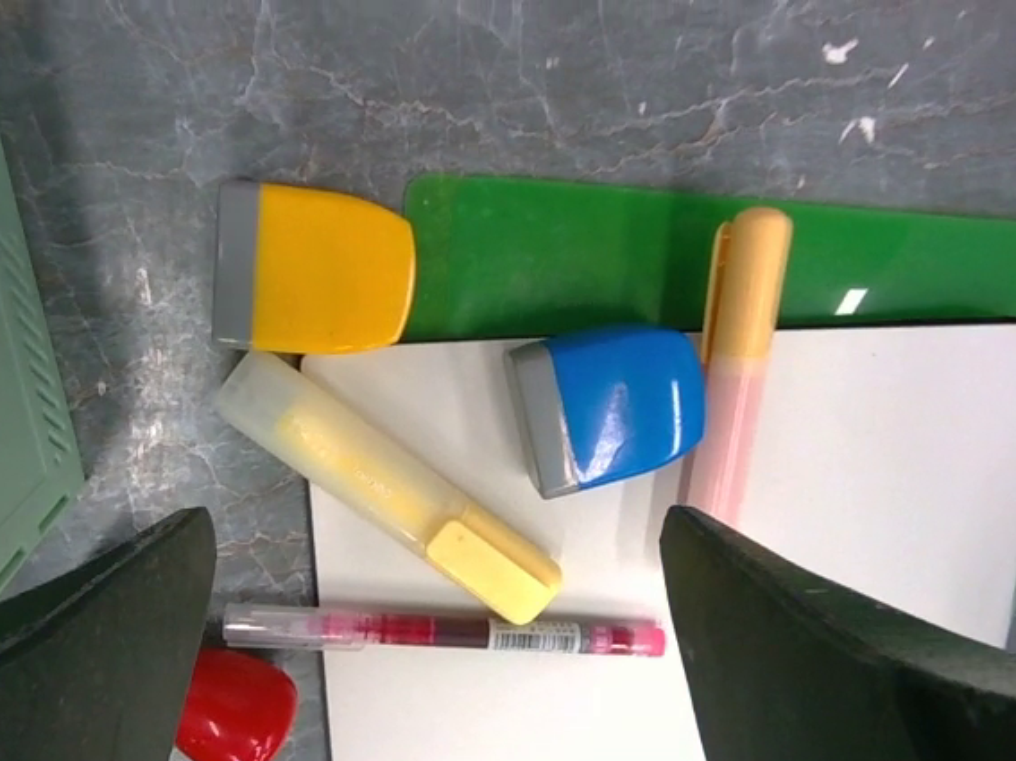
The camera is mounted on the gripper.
Name the side of the blue eraser at pixel [606, 385] where the yellow highlighter at pixel [275, 403] is, right or left.
1) right
2) left
2

If a finger tracing straight across the picture must touch the blue eraser at pixel [606, 385] before the yellow highlighter at pixel [275, 403], does it start from the left or right?
1) right
2) left
1

